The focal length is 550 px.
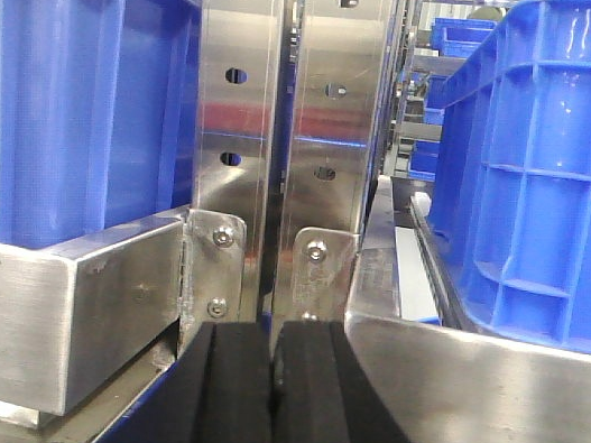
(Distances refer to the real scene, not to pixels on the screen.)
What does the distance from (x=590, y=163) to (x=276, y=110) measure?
0.165m

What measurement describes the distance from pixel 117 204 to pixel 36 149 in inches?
2.52

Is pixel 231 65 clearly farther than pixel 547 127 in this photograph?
Yes

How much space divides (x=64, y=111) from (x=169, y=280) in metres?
0.127

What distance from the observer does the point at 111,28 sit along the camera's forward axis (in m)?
0.293

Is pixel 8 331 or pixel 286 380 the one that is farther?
pixel 8 331

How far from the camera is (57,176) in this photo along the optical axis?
11.21 inches

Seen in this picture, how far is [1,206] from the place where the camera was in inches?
10.85

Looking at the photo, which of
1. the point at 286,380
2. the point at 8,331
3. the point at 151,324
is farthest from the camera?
the point at 151,324

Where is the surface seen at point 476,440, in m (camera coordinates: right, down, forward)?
(0.073, 0.089, 0.236)

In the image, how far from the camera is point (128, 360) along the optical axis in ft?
1.035

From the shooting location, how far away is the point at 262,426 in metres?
0.085

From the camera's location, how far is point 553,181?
0.914 feet

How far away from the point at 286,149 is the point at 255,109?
36 mm

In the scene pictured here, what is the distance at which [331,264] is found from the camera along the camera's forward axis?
34.5 cm

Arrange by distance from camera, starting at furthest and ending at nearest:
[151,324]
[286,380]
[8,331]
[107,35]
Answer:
1. [151,324]
2. [107,35]
3. [8,331]
4. [286,380]

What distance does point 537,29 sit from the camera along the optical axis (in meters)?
0.270

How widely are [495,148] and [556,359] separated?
0.123 metres

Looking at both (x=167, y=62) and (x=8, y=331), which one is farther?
(x=167, y=62)

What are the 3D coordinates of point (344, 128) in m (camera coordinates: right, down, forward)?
(0.028, -0.053, 0.319)

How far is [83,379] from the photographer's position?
26.8 centimetres

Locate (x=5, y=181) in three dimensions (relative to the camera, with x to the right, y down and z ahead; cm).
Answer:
(-14.8, -2.0, 27.6)

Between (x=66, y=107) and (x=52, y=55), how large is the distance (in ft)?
0.087
